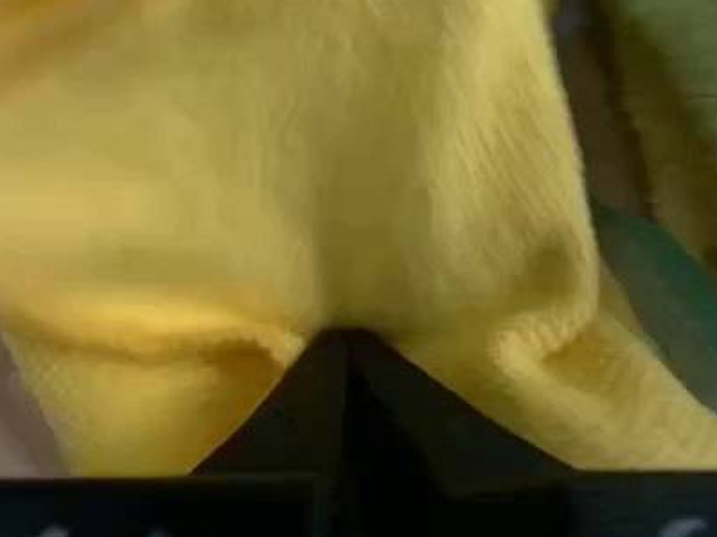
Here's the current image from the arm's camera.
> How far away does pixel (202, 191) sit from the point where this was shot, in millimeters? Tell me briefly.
Seen from the camera, pixel (202, 191) lies at a depth of 107 millimeters.
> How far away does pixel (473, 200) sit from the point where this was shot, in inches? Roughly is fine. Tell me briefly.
The camera sees pixel (473, 200) at a depth of 4 inches.
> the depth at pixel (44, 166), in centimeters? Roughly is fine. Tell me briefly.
In this image, the depth of pixel (44, 166) is roughly 11 centimeters.
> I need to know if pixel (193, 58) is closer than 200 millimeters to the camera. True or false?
True.
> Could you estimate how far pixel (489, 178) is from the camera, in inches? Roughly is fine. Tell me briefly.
From the lens, pixel (489, 178) is about 4 inches away.
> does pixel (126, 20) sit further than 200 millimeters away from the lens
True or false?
False.
